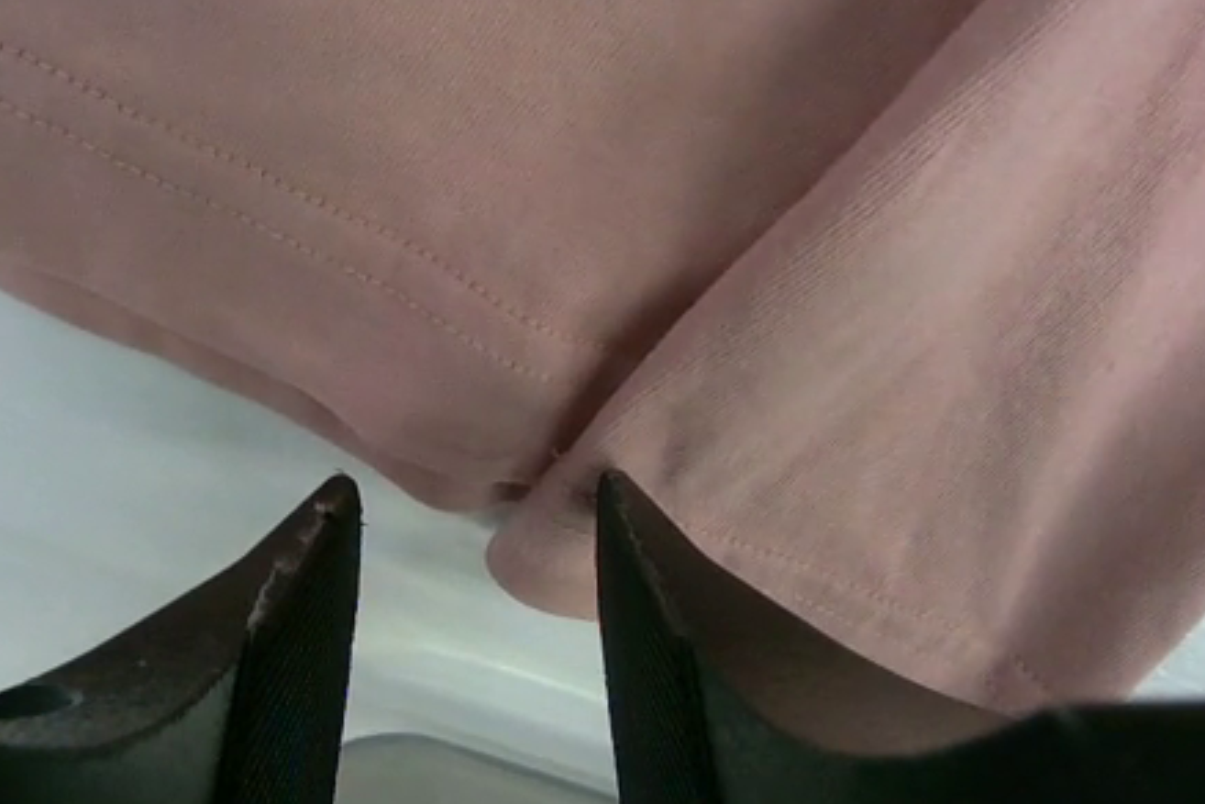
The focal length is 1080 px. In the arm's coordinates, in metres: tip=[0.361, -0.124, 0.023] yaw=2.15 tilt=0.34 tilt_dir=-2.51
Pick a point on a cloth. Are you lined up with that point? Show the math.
Cloth: pixel (790, 111)
Going straight down, the gripper lands at: (470, 439)
Gap right in the image ≈ 0.041 m
Gap up in the image ≈ 0.050 m
Image right, in the arm's axes = (cos(yaw), sin(yaw)) = (cos(2.15), sin(2.15)) = (-0.547, 0.837)
Image up, in the arm's axes = (-sin(yaw), cos(yaw)) = (-0.837, -0.547)
Move = gap right · image right + gap up · image up = 0.041 · (-0.547, 0.837) + 0.050 · (-0.837, -0.547) = (-0.064, 0.007) m
Target = tip + move = (0.361, -0.124) + (-0.064, 0.007) = (0.297, -0.117) m
Distance to move = √((-0.064)² + 0.007²) = 0.064 m
Lined up (within 0.02 m)? 0.064 ≥ 0.02, so no
